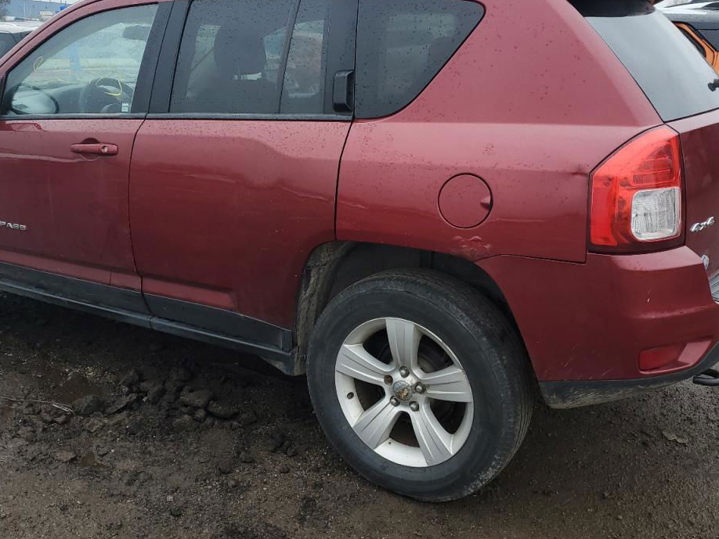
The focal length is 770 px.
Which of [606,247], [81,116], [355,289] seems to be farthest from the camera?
[81,116]

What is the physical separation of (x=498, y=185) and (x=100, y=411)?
210cm

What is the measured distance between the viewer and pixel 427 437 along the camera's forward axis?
9.00 feet

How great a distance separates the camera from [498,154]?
94.3 inches

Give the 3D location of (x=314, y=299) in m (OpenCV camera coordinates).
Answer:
(-0.17, 0.11, 2.97)

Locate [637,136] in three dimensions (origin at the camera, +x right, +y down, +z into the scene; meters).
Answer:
(0.81, -0.39, 2.29)

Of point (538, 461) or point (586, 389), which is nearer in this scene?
point (586, 389)

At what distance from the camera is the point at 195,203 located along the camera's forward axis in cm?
297

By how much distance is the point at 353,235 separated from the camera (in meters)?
2.65

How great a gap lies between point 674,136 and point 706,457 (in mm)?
1509

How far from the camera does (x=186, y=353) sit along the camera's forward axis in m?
4.02

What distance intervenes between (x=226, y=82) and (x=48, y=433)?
5.41ft

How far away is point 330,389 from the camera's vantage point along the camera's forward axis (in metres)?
2.89

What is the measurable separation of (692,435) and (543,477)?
0.79m

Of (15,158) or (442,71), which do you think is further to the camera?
(15,158)

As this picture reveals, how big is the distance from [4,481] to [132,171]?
128 cm

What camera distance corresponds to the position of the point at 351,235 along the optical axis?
8.71ft

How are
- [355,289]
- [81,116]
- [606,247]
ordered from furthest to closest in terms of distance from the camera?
[81,116] → [355,289] → [606,247]

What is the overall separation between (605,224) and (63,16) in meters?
2.65

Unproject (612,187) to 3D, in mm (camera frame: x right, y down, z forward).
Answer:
(730, -239, 2262)

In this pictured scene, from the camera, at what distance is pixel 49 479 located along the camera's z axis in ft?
9.50

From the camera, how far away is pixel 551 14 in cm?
244
